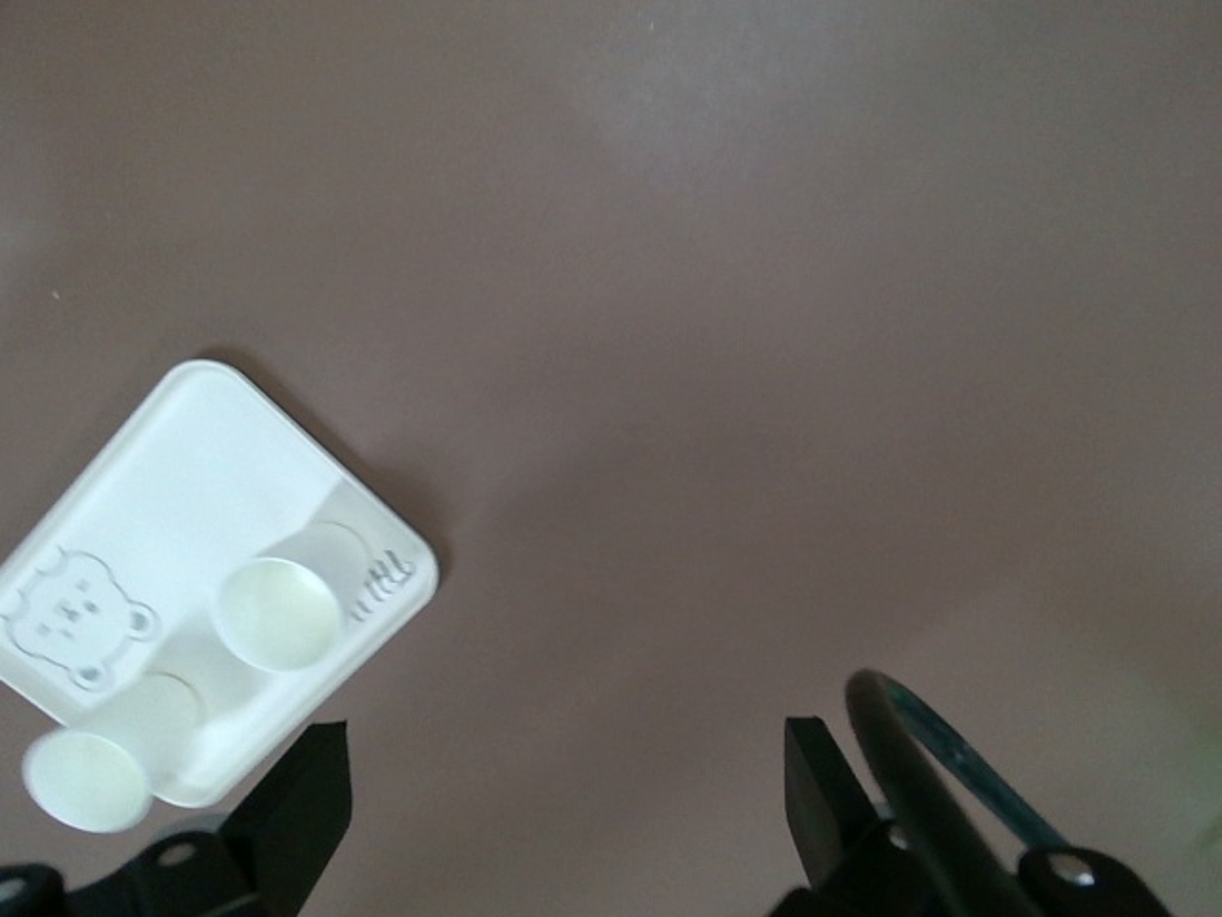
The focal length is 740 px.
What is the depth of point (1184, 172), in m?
0.420
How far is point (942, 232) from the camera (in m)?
0.433
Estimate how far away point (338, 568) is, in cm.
46.0
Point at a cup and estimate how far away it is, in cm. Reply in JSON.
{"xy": [90, 772], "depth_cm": 45.5}
